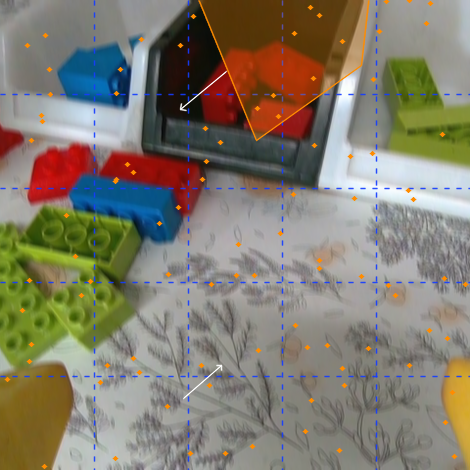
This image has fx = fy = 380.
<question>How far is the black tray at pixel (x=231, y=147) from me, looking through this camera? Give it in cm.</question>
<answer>24.5</answer>
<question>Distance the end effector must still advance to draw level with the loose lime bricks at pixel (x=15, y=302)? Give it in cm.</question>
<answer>11.1</answer>
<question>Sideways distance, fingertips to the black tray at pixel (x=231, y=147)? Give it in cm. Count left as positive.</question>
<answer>+1.3</answer>
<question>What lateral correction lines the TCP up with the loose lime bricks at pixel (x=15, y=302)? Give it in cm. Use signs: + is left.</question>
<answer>+13.6</answer>
